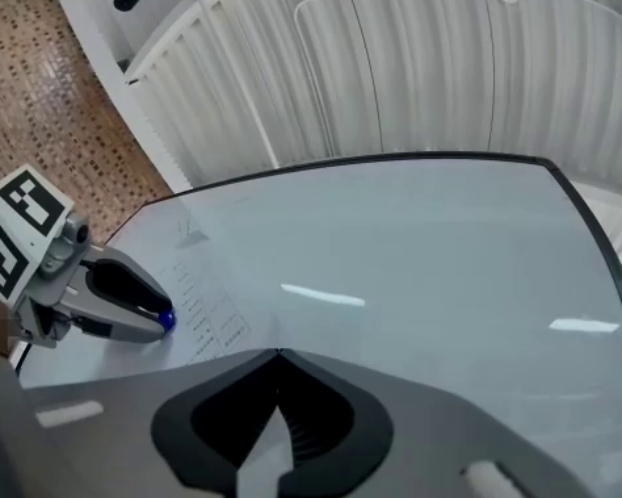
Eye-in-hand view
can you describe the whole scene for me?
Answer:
a gripper at the bottom of the view hovers over a pale, glossy surface with a dark edge. on the left, another gripper with black and white square markers is by something small and blue, next to some faint markings. pleated white material hangs behind, and a brown patterned floor shows in the upper left.
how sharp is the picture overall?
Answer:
it's a bit soft, and fine details like the faint markings are hard to make out.
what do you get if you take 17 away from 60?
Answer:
taking 17 away from 60 leaves 43.
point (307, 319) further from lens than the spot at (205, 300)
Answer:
Nope
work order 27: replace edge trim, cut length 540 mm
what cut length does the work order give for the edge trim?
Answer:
540 mm
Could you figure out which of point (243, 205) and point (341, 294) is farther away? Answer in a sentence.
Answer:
In this photo, of point (243, 205) and point (341, 294), the more distant one is point (243, 205).
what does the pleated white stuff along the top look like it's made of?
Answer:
it looks like fabric, hanging in folds like a curtain.
